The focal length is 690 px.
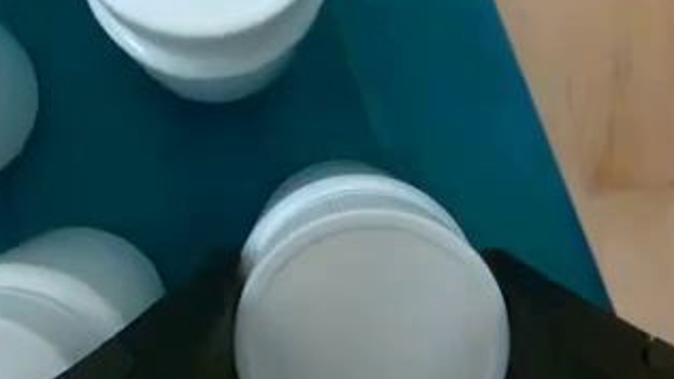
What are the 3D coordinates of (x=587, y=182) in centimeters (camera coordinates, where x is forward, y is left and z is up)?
(17.2, -6.1, 0.2)

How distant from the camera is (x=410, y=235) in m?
0.090

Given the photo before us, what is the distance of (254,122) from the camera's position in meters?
0.158

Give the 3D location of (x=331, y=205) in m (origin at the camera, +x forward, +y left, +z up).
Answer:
(0.093, 0.001, -0.002)

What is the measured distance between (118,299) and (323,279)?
0.044 m

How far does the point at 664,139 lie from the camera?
174mm

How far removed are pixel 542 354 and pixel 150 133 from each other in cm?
10.4

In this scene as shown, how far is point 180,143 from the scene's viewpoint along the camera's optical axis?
0.513 ft

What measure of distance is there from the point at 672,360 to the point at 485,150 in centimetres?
9.9

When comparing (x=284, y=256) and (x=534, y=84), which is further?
(x=534, y=84)

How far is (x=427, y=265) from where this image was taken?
0.090 meters

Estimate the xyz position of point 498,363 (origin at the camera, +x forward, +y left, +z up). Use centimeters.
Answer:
(9.1, -2.1, -2.2)

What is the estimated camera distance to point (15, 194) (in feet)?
0.499

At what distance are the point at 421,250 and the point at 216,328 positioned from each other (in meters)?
0.028

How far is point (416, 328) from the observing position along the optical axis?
0.090 metres

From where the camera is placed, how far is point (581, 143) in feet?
0.561

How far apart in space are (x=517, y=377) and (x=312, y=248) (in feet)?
0.101

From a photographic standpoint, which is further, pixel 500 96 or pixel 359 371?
pixel 500 96

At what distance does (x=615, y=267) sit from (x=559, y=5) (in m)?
0.065

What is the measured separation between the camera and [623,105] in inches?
6.78

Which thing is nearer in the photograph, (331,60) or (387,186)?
(387,186)
